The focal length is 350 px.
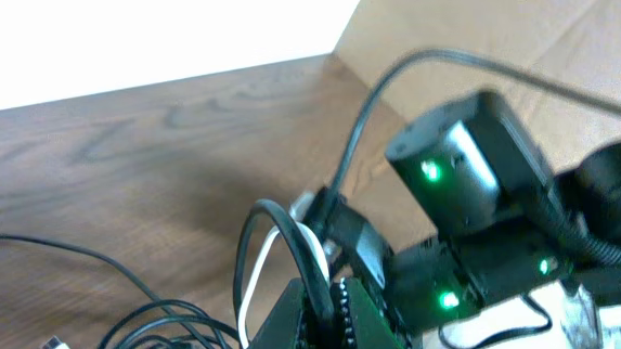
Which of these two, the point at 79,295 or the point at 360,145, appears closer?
the point at 79,295

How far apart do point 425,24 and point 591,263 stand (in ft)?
2.39

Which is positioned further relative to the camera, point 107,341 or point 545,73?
point 545,73

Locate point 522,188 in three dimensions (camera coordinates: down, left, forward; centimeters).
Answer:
(0.7, -10.9, 17.6)

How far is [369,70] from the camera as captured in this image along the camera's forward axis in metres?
0.91

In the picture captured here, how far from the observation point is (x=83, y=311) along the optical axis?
345mm

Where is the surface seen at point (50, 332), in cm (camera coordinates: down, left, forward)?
(14.2, 23.4, 32.5)

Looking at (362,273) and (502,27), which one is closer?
(362,273)

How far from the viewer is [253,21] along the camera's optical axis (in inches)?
25.51

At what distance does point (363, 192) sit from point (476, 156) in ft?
1.56

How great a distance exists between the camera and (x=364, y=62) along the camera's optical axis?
0.91 meters

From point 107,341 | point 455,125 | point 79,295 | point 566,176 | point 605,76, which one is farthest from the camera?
point 605,76

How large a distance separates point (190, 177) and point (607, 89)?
753 mm

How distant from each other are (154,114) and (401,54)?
581 mm

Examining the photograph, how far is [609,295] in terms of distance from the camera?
0.17 metres

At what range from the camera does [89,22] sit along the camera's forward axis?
438mm

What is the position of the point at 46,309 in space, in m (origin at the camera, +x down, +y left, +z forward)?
(0.125, 0.245, 0.334)

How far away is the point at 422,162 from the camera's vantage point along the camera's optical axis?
7.02 inches

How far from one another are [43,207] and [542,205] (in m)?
0.46

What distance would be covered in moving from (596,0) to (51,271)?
2.908 feet

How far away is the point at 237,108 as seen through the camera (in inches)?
25.03

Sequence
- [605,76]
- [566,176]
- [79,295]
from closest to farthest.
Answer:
[566,176] → [79,295] → [605,76]

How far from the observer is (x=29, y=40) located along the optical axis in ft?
1.34
